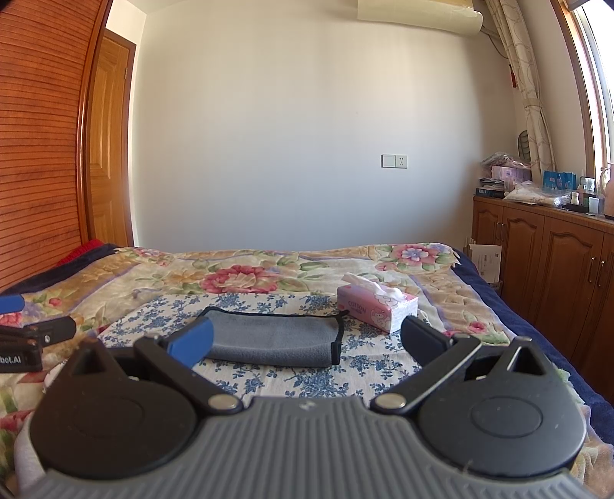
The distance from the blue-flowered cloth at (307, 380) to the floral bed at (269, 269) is 64 cm.
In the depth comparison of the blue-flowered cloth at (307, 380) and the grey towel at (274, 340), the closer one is the blue-flowered cloth.
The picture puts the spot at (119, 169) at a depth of 174 cm.
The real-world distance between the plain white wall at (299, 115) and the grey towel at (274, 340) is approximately 161 cm.
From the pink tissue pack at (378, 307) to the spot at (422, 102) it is 168 cm.
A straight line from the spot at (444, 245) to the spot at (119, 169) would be 218 cm long.
